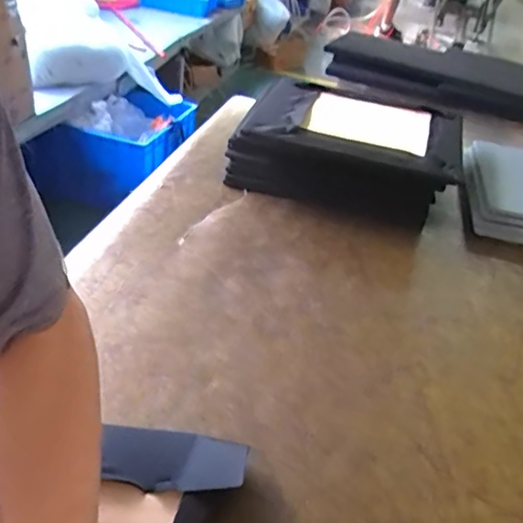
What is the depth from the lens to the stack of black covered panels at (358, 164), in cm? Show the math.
Opposite edges: (235, 129), (461, 179)
Real size parallel to the image plane: about 39.2 cm
Size in pixels = sqrt((461 - 235)^2 + (179 - 129)^2) = 231 px
Focal length: about 540 px
Depth = focal length * real size / size in pixels = 540 * 39.2 / 231 = 91.6 cm
